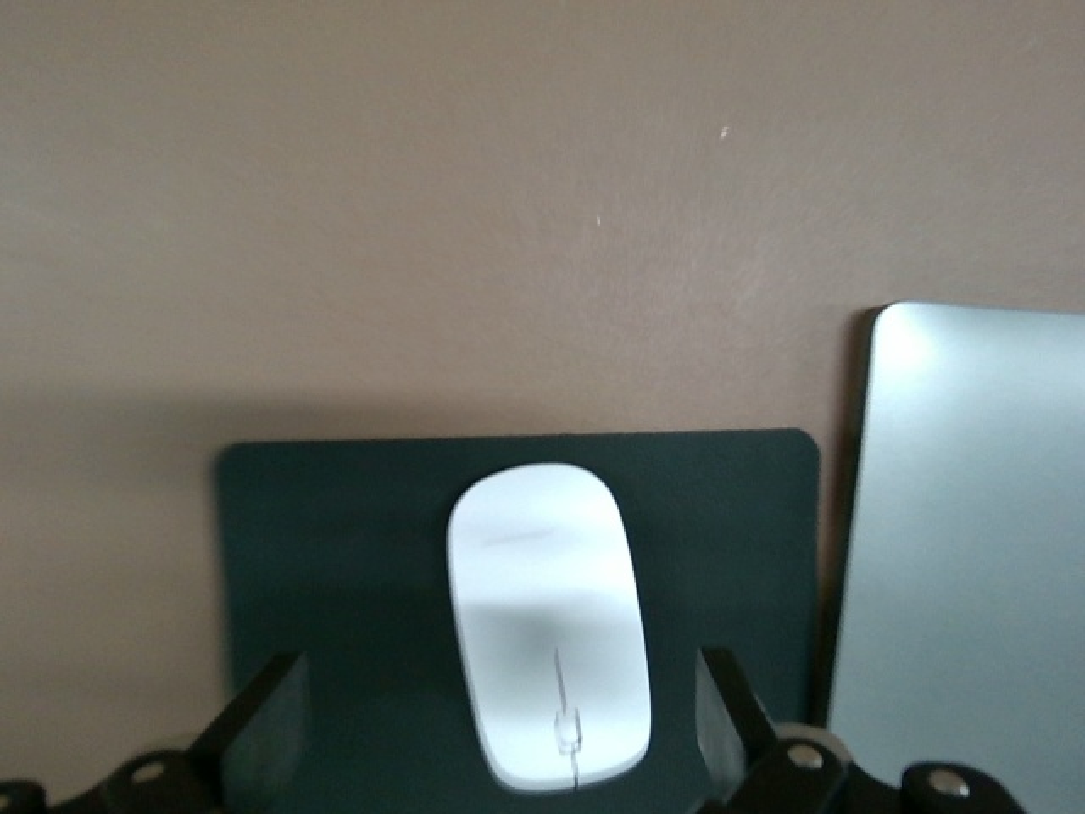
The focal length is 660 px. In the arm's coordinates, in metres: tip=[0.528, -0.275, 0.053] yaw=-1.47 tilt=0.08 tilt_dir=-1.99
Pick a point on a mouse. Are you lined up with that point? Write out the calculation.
Mouse: pixel (539, 563)
Where the gripper would land: (506, 588)
Error right in the image ~ 0.012 m
Error up in the image ~ 0.007 m
Image right, in the arm's axes = (cos(yaw), sin(yaw)) = (cos(-1.47), sin(-1.47)) = (0.101, -0.995)
Image up, in the arm's axes = (-sin(yaw), cos(yaw)) = (0.995, 0.101)
Move = error right * image right + error up * image up = 0.012 * (0.101, -0.995) + 0.007 * (0.995, 0.101) = (0.008, -0.011) m
Target = tip + move = (0.528, -0.275) + (0.008, -0.011) = (0.536, -0.286) m
Length of the move = sqrt(0.008**2 + (-0.011)**2) = 0.014 m
Lined up (within 0.02 m)? 0.014 < 0.02, so yes
